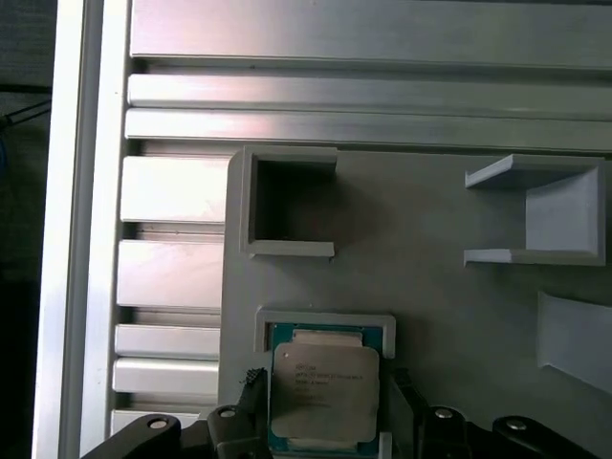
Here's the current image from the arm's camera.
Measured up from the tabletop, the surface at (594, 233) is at 5 centimetres.
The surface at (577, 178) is 4 centimetres above the tabletop.
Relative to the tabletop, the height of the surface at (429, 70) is 0 centimetres.
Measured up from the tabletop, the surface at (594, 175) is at 5 centimetres.
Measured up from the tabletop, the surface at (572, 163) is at 4 centimetres.
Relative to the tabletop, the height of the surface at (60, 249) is 0 centimetres.
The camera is 18 centimetres above the tabletop.
